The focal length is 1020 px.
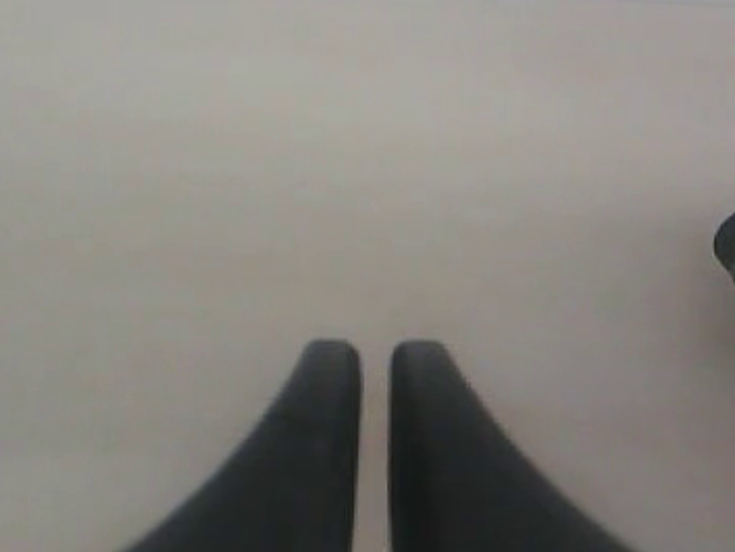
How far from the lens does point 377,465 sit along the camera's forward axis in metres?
0.127

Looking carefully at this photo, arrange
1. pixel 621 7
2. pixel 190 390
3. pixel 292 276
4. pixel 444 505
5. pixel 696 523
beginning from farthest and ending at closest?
1. pixel 621 7
2. pixel 292 276
3. pixel 190 390
4. pixel 696 523
5. pixel 444 505

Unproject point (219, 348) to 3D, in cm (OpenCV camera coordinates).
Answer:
(-5.8, 2.8, 40.9)

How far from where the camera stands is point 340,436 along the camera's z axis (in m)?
0.094

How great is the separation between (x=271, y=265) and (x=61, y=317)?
0.088m

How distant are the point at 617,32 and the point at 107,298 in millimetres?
364

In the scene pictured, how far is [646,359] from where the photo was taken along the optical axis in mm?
404

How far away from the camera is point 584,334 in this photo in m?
0.416

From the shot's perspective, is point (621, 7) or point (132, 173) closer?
point (132, 173)

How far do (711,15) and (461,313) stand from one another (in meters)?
0.336

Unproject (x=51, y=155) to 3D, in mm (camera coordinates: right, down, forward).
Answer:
(-159, -61, 516)

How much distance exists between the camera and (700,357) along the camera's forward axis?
405 mm

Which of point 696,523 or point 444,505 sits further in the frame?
point 696,523

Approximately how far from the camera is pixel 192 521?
0.258 ft

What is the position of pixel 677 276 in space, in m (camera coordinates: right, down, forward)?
(0.134, 0.000, 0.444)

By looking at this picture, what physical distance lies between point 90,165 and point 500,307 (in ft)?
0.718

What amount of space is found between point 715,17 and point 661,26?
0.039 metres

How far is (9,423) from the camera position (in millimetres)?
380

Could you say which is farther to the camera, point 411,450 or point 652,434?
point 652,434

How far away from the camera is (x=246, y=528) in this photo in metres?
0.078

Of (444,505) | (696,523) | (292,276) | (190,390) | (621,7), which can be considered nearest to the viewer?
(444,505)

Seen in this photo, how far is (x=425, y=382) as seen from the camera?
0.106 m
